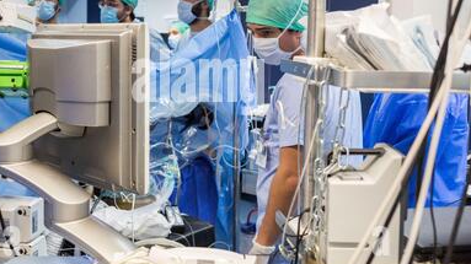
The monitor stand is approximately 8 centimeters in width.
As the crow flies, the monitor stand at column 54, row 189 to the green surgical cap at column 278, row 6 is 130 centimeters.
